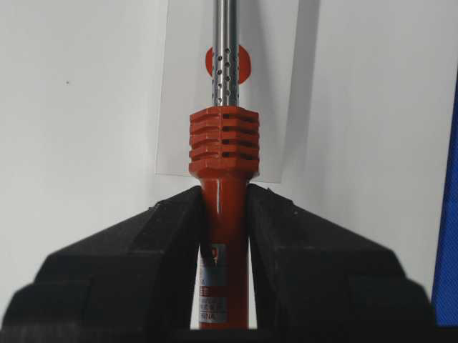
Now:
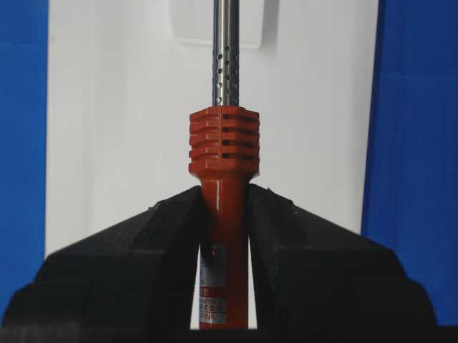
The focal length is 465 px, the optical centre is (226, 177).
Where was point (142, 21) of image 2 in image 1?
[108, 139]
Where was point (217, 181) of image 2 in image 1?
moved
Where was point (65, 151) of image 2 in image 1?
out of view
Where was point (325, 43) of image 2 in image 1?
[376, 165]
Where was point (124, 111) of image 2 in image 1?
hidden
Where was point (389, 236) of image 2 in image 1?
out of view
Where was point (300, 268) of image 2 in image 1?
on the gripper
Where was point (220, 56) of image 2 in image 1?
moved
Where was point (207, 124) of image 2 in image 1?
moved
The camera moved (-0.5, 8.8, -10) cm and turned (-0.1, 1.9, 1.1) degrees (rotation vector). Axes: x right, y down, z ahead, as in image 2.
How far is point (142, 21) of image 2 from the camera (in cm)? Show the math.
In image 1: (108, 139)
Lens distortion: small
Without the rotation = (108, 139) rotated by (0.1, -1.9, -1.1) degrees = (91, 140)
Disparity in y = 140 - 21 = 119 px
Pixels from centre = 140 - 177 = -37 px
Depth = (focal length * move down - pixels from centre * move ahead) / disparity = (465 * 8.8 - (-37) * (-10)) / 119 = (4092 - 370) / 119 = 3722 / 119 = 31.3 cm
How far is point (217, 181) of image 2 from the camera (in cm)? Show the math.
In image 1: it moved, so can't triangulate
Depth ~ 15.0 cm
